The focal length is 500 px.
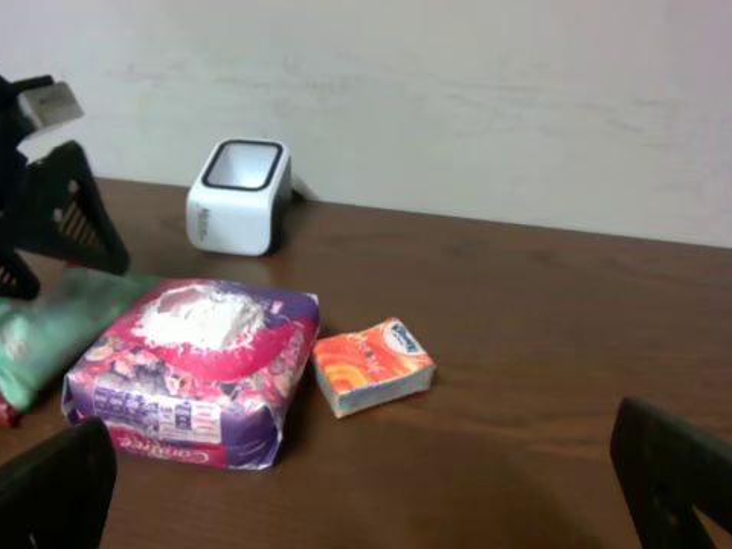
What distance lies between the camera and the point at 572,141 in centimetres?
53.1

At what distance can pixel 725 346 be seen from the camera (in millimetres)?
398

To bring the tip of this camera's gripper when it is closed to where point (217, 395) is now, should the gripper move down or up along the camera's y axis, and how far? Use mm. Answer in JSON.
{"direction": "down", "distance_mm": 31}

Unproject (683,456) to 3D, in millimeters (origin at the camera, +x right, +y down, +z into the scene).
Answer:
(49, 28, 77)

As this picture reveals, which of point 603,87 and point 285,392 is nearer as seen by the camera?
point 285,392

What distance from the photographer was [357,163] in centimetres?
58.6

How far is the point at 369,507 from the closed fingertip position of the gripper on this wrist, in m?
0.194

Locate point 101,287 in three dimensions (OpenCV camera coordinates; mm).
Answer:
(-185, 9, 338)

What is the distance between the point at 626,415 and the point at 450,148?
49.7cm

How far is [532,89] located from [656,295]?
0.776 ft

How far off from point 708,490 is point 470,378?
287 mm

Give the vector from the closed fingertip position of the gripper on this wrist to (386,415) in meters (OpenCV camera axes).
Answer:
(0.016, 0.058, 0.229)

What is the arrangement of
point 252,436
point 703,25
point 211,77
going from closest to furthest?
point 252,436, point 703,25, point 211,77

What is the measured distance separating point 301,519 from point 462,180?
0.421 meters

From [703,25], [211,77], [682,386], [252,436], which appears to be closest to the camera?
[252,436]

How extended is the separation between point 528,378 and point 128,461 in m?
0.268

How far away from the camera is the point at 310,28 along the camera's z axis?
20.59 inches

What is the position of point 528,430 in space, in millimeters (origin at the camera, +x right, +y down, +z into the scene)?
(103, 99, 317)

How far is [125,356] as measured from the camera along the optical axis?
279 millimetres

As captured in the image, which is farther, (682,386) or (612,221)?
(612,221)

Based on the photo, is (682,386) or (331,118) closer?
(682,386)

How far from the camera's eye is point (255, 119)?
581 mm

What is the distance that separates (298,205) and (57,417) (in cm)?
36.5

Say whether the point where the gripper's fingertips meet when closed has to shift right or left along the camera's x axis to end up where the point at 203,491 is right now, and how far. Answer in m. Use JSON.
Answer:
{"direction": "left", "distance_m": 0.087}

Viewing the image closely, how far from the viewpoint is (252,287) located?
13.47 inches

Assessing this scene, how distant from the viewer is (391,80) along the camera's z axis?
1.752 ft

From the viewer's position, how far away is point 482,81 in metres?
0.518
